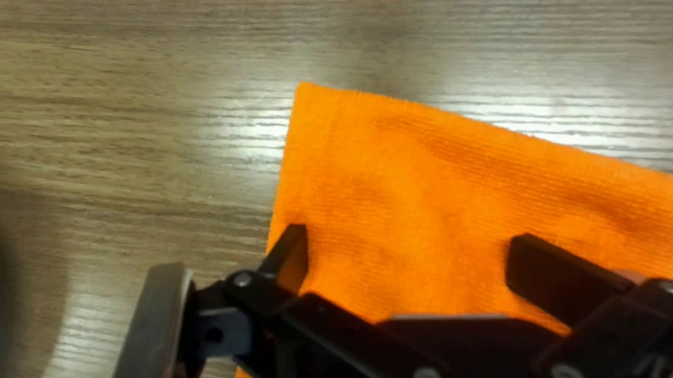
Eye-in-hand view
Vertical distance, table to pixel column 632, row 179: 0.9 inches.
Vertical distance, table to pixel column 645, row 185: 0.9 inches.
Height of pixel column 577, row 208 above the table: 0.6 inches.
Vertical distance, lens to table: 6.7 inches.
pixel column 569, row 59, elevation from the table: 0.0 inches.
